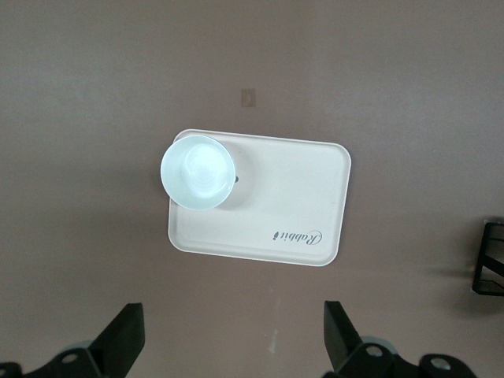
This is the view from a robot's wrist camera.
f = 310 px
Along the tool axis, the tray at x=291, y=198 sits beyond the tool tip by 0.38 metres.
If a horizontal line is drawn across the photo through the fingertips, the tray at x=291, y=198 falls above it.
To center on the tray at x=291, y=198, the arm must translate right.
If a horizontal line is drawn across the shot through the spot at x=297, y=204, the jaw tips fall below it.
